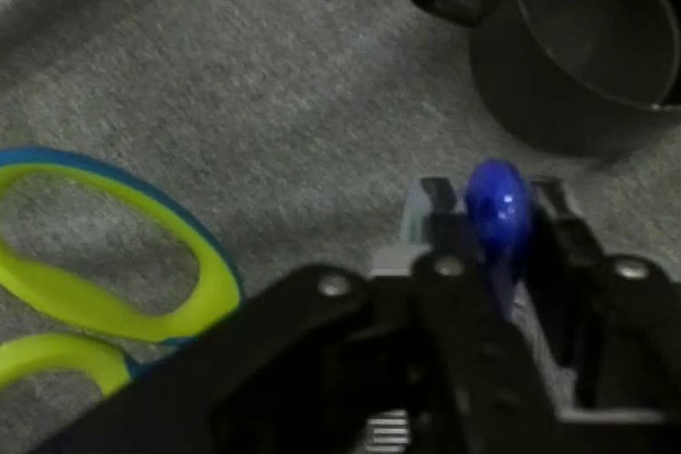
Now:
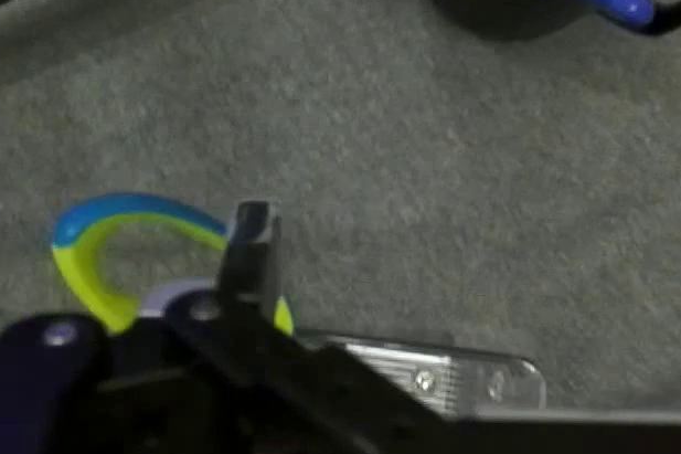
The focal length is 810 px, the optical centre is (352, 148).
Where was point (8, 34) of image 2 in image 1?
out of view
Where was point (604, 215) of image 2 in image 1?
[603, 161]
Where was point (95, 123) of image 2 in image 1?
[55, 136]
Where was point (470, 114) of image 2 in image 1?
[442, 73]
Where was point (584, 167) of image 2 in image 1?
hidden
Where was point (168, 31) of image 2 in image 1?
[119, 33]
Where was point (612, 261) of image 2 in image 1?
[619, 208]
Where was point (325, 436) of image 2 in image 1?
on the gripper
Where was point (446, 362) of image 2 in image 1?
hidden
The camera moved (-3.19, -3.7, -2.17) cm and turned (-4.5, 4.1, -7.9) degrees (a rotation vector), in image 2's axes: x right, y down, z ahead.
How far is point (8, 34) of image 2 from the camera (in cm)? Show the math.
In image 1: out of view, so can't triangulate
Depth by eye ~ 32.3 cm
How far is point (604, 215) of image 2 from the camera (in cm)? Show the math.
In image 1: (603, 161)
Lens distortion: small
Corrected for the turn = (603, 161) rotated by (4.5, -4.1, 7.9) degrees = (541, 128)
Shift in y = 128 - 215 = -87 px
Pixels from centre = 128 - 148 = -20 px
Depth = (focal length * move down - pixels from centre * move ahead) / shift = (810 * (-3.7) - (-20) * (-2.17)) / (-87) = (-2997 - 43.4) / (-87) = -3040.4 / (-87) = 34.9 cm
